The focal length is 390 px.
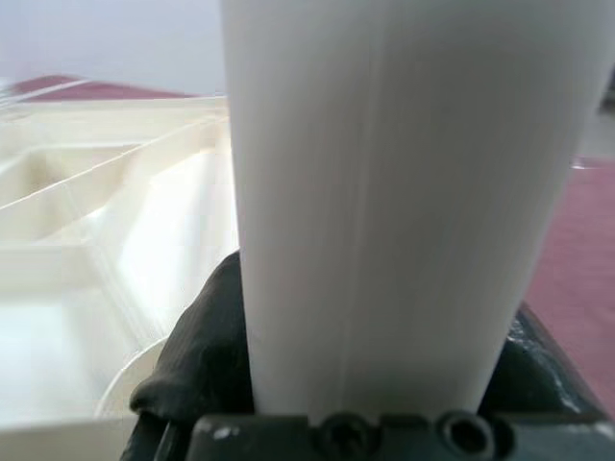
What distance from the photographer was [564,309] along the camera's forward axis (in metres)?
0.213

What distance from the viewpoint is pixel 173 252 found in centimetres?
25.2

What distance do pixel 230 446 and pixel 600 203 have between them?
34.9 centimetres

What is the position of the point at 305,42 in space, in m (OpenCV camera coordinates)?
(-0.001, -0.023, 0.051)

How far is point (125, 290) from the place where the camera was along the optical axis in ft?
0.734

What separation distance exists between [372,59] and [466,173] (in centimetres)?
2.0

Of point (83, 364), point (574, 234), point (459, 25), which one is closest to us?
point (459, 25)

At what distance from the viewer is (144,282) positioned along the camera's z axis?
0.229 meters

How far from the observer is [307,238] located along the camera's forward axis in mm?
62

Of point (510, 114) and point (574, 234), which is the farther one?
point (574, 234)

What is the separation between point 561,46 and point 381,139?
0.024 m

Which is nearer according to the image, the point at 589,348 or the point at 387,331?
the point at 387,331

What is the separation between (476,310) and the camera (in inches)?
2.59

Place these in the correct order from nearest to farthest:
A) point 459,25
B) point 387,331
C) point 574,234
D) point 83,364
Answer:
point 459,25 → point 387,331 → point 83,364 → point 574,234

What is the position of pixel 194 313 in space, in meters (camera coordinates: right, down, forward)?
(-0.021, 0.017, 0.071)

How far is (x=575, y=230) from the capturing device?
0.275m

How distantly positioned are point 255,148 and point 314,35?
1.9cm

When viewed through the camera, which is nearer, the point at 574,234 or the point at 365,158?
the point at 365,158

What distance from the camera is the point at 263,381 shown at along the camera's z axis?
0.067m

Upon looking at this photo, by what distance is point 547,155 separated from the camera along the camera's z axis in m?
0.055

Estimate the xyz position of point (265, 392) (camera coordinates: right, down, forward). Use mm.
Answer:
(-8, 29, 67)

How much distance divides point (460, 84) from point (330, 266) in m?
0.032

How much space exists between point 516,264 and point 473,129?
26mm
